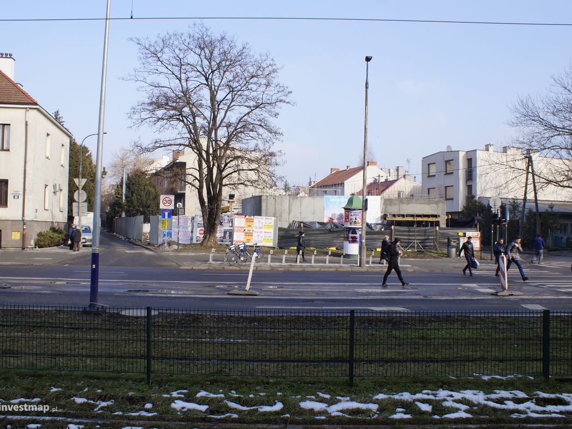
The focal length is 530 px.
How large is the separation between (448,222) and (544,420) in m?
58.7

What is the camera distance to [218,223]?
39.9 metres

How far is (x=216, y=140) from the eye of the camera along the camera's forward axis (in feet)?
122

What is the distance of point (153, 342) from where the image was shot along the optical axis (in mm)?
6849

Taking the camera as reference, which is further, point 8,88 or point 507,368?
point 8,88

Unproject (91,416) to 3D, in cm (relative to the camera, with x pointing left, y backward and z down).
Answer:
(195, -530, 203)

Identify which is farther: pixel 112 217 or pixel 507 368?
pixel 112 217

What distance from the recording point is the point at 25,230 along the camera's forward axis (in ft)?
105

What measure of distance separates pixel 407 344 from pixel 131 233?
50.9 meters

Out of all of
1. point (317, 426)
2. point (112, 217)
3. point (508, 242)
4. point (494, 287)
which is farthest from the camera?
point (112, 217)

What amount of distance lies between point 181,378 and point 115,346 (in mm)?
1294

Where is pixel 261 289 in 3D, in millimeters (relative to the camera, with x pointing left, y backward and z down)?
(775, -16591, 2366)

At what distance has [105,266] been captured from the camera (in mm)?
24033

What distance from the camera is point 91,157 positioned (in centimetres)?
6604

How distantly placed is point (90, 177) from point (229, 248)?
41.0 m

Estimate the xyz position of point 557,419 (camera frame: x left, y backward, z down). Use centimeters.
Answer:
(-278, -542, 209)

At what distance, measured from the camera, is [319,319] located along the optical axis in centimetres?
869

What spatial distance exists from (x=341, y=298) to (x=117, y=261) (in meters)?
15.6

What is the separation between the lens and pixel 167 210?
3313 centimetres

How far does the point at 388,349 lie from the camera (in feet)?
23.8

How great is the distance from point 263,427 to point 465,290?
540 inches

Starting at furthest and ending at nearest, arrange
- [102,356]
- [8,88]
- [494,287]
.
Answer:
[8,88] → [494,287] → [102,356]

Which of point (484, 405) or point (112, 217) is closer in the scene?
point (484, 405)
